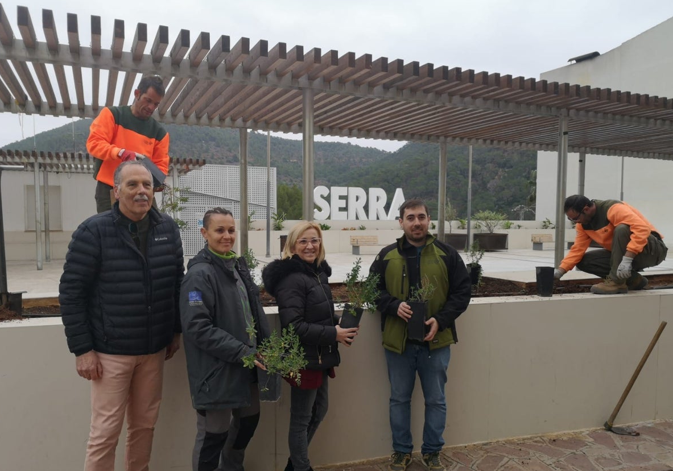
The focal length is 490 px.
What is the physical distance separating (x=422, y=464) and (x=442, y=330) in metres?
1.01

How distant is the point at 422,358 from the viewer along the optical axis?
320cm

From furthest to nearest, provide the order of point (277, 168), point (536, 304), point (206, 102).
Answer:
point (277, 168), point (206, 102), point (536, 304)

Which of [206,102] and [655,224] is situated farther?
[655,224]

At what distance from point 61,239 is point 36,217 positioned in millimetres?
3280

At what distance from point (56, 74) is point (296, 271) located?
2.89 meters

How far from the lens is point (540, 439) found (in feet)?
12.9

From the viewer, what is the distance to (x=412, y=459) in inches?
135

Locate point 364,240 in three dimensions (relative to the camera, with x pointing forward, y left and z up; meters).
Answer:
(15.07, -0.86, -0.17)

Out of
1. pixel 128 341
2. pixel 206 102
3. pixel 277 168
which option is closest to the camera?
pixel 128 341

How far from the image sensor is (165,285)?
2.42 metres

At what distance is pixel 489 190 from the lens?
4433cm

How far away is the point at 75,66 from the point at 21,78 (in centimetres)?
82

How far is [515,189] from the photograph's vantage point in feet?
140

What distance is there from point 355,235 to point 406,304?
1213 cm

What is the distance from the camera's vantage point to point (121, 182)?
7.59 ft

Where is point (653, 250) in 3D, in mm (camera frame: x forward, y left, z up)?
(4438, -2880, -131)

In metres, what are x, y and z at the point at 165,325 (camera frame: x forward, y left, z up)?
(2.45, 0.86, -0.45)

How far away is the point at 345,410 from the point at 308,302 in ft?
3.58

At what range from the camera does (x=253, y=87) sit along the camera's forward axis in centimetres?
458

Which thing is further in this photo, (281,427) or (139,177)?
(281,427)

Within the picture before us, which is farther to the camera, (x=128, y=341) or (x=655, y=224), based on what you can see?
(x=655, y=224)

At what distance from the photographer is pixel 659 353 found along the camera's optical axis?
14.5 ft
